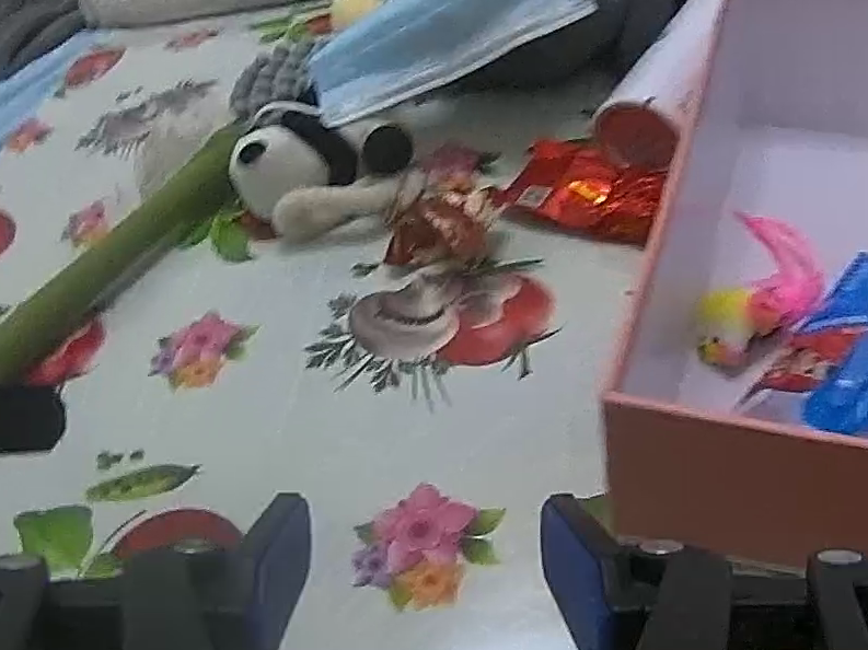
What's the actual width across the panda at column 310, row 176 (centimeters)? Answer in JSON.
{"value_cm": 6.7}
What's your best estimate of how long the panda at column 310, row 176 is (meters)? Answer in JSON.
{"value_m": 0.099}
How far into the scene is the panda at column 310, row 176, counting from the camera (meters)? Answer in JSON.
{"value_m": 0.463}
